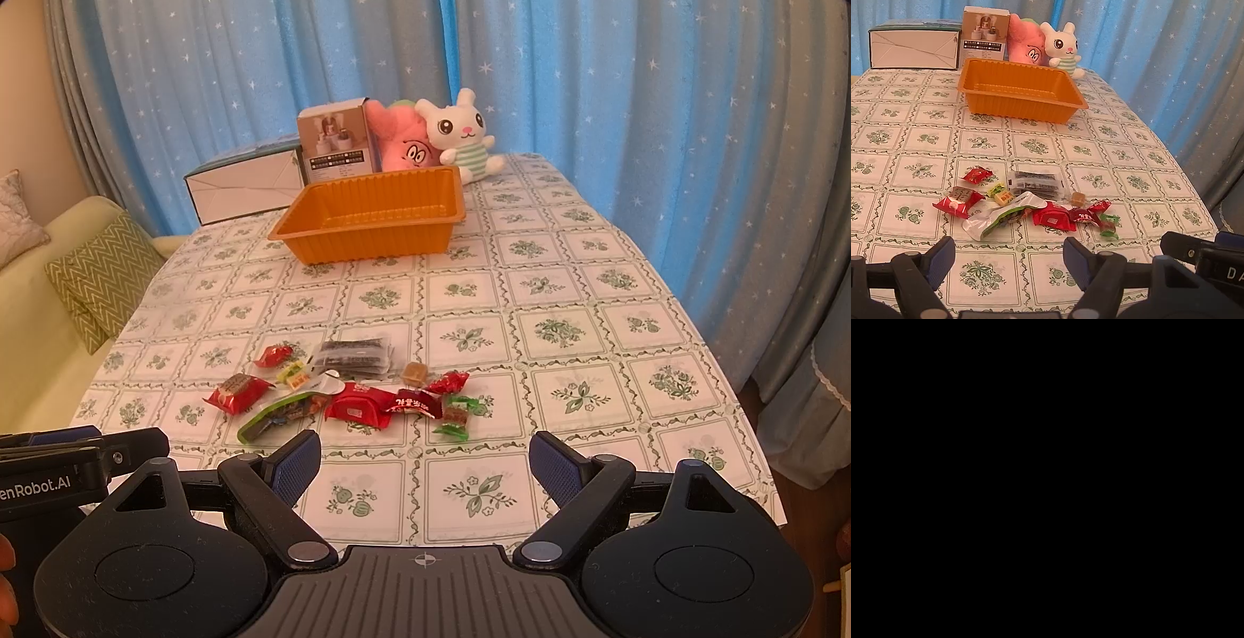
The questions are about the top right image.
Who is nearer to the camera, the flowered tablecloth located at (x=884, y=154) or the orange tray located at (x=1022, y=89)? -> The flowered tablecloth sits closer.
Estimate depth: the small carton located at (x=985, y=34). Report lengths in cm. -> 68.2 centimetres, roughly.
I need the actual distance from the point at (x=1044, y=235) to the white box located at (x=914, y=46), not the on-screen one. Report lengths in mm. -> It's about 637 millimetres.
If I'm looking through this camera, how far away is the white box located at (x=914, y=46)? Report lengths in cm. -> 62.8 centimetres or so.
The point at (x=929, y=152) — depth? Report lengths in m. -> Its depth is about 0.422 metres.
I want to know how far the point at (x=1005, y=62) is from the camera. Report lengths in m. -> Estimated at 0.650 metres.
